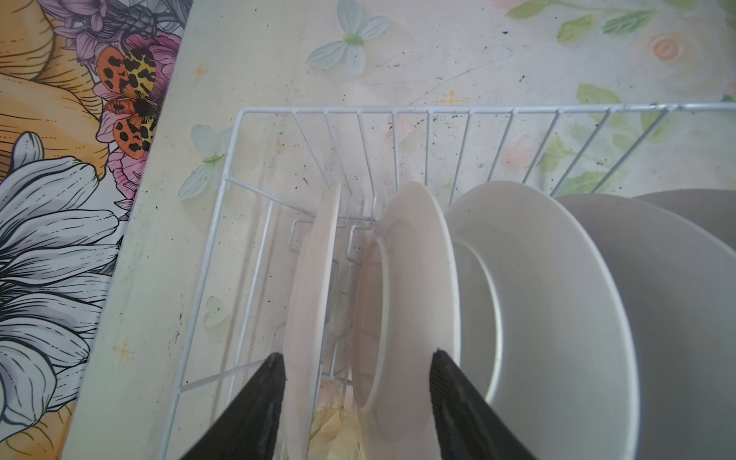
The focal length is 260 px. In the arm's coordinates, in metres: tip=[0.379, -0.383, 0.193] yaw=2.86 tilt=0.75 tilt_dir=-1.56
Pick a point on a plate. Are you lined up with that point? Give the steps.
Plate: pixel (563, 398)
Where the gripper would land, going straight down: (375, 349)
Offset right in the image ≈ 0.074 m
Offset up in the image ≈ -0.011 m
Image right, in the arm's axes = (cos(yaw), sin(yaw)) = (cos(2.86), sin(2.86)) = (-0.961, 0.278)
Image up, in the arm's axes = (-sin(yaw), cos(yaw)) = (-0.278, -0.961)
Move = offset right * image right + offset up * image up = 0.074 * (-0.961, 0.278) + (-0.011) * (-0.278, -0.961) = (-0.068, 0.031) m
New position = tip + move = (0.379, -0.383) + (-0.068, 0.031) = (0.311, -0.352) m
Distance to move = sqrt((-0.068)^2 + 0.031^2) = 0.075 m
Lined up (within 0.02 m)? 0.075 >= 0.02, so no
